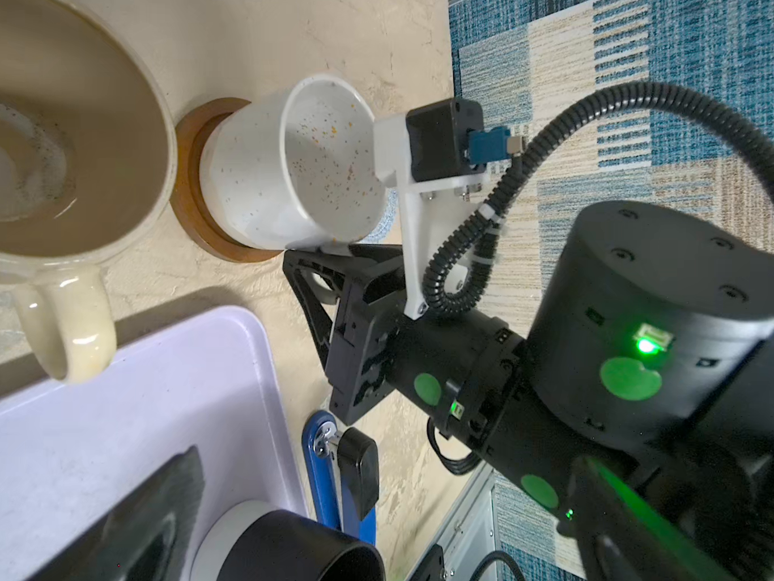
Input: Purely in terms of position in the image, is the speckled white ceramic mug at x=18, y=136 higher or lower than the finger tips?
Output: In the image, the speckled white ceramic mug at x=18, y=136 appears higher than the finger tips.
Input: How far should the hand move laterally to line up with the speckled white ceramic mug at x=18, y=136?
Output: Around 17.1 cm left.
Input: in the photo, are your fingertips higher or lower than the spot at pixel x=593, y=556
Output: In the photo, the fingertips appear higher than the spot at pixel x=593, y=556.
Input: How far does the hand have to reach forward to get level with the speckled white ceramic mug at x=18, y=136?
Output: 12.6 cm.
